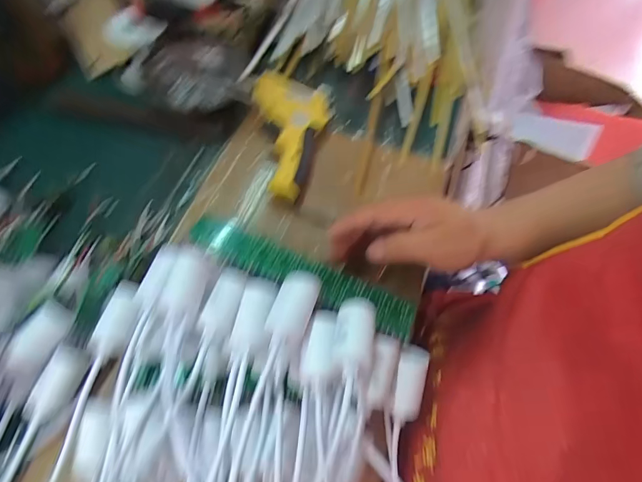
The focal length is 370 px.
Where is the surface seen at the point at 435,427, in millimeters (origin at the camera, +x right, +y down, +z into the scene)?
(90, 146, 293)

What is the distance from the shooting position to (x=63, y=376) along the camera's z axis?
0.29 m

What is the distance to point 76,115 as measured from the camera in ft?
1.60

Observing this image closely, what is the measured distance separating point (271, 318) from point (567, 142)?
3.566 feet

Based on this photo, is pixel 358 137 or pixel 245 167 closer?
pixel 245 167

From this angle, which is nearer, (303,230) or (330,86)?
(303,230)

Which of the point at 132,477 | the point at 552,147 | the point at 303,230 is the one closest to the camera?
the point at 132,477

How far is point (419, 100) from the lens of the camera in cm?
48.0

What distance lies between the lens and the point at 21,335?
0.28 meters

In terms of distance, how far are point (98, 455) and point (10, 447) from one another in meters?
0.07

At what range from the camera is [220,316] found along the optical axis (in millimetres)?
277

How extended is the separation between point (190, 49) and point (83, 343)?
39.6 centimetres

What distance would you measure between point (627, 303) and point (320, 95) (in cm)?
38.0

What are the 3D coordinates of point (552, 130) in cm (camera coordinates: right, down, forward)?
(62.1, -29.8, 100.3)

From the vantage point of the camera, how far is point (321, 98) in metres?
0.47

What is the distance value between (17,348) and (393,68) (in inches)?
19.04

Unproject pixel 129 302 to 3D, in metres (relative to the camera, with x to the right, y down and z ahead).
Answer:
(-0.154, 0.049, 0.300)

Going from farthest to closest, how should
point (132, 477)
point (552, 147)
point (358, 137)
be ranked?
point (552, 147)
point (358, 137)
point (132, 477)

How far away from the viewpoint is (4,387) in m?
0.28

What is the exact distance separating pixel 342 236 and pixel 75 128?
0.41 m

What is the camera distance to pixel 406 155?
0.45 metres

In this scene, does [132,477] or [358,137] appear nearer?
[132,477]

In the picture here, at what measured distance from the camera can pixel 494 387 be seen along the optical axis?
268 millimetres
